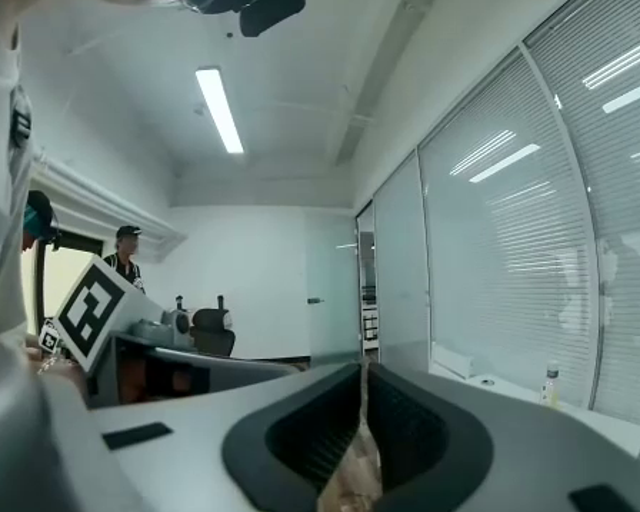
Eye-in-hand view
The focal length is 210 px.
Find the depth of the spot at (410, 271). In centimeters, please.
172.4 cm
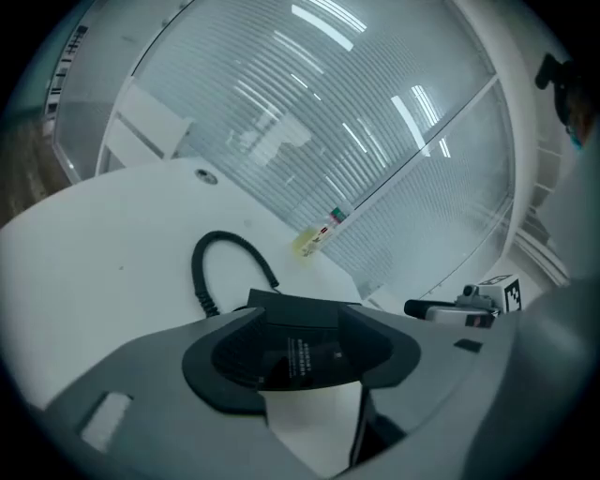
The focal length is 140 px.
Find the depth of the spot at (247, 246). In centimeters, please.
26.3 cm
